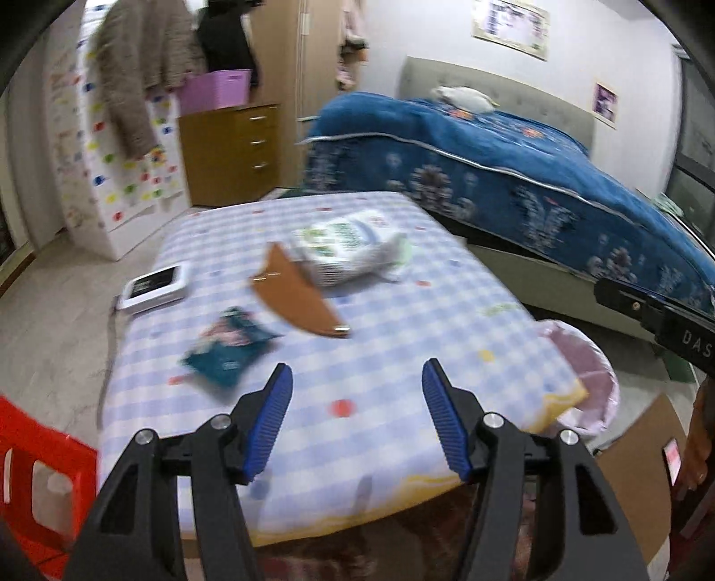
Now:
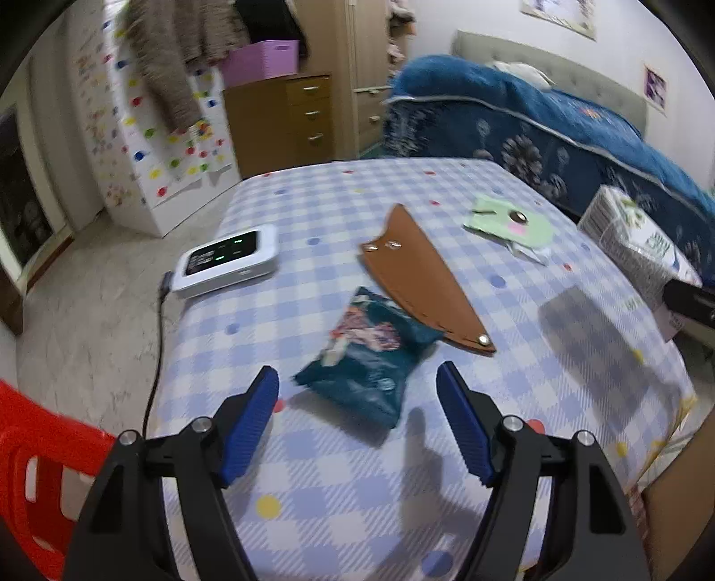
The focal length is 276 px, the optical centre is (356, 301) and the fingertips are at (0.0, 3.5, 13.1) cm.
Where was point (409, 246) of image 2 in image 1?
[286, 274]
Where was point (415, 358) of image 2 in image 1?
[257, 351]
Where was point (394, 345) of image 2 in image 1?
[245, 342]
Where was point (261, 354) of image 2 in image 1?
[172, 350]
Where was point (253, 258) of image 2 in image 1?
[171, 287]
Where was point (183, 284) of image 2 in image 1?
[127, 304]
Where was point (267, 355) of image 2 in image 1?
[175, 350]
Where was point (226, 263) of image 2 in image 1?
[154, 290]
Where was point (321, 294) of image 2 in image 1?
[214, 311]
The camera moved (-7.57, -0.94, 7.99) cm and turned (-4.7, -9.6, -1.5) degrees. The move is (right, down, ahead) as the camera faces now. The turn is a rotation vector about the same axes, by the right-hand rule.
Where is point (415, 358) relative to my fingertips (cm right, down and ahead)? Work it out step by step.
Match in image 1: (257, 351)
Lens distortion: too large to triangulate
Estimated depth ~ 14.4 cm
Right of the camera = (x - centre x) * depth / focal length = (415 - 356) * 14.4 / 276 = 3.1 cm
Down from the camera = (y - centre y) * depth / focal length = (358 - 301) * 14.4 / 276 = 3.0 cm
Offset = (right, down, depth) - fingertips = (3.1, 3.0, 14.4) - (0.0, 3.5, 13.1) = (3.1, -0.5, 1.3) cm
If I closed now, would that point be between the fingertips? maybe
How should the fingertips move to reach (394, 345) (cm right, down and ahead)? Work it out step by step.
Match in image 1: (245, 342)
Lens distortion: too large to triangulate
Estimated depth ~ 14.1 cm
Right of the camera = (x - centre x) * depth / focal length = (394 - 356) * 14.1 / 276 = 1.9 cm
Down from the camera = (y - centre y) * depth / focal length = (345 - 301) * 14.1 / 276 = 2.2 cm
Offset = (right, down, depth) - fingertips = (1.9, 2.2, 14.1) - (0.0, 3.5, 13.1) = (1.9, -1.3, 1.0) cm
If I closed now, would that point be between the fingertips? maybe
